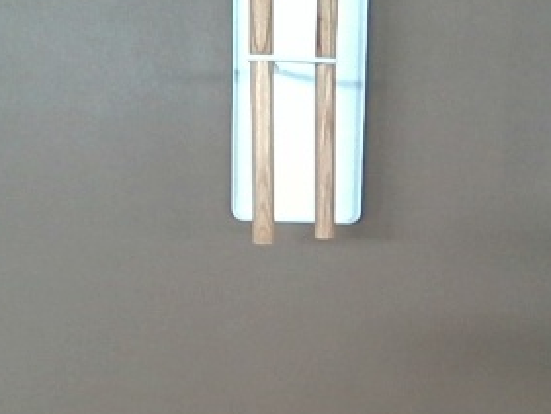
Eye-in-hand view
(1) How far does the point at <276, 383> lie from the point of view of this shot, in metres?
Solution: 0.646
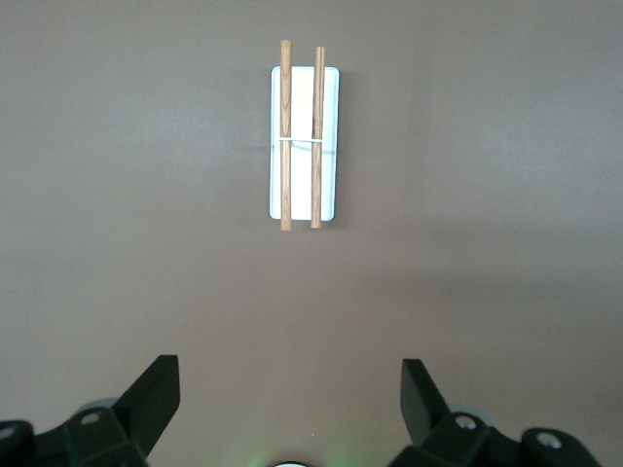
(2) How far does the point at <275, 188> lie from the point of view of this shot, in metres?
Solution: 0.627
